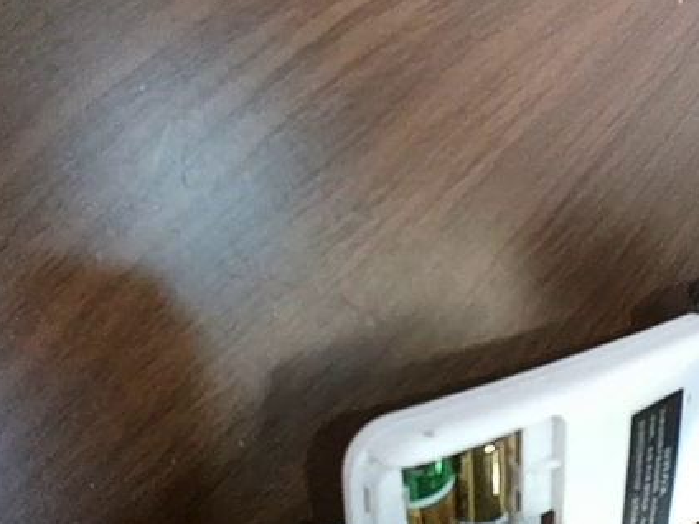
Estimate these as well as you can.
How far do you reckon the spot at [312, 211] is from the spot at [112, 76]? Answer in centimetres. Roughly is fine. 4 centimetres
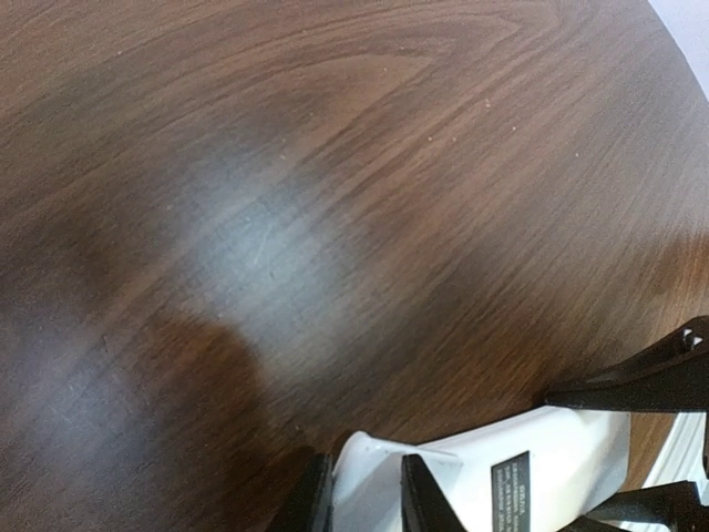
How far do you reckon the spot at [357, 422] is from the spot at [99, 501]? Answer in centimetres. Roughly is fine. 9 centimetres
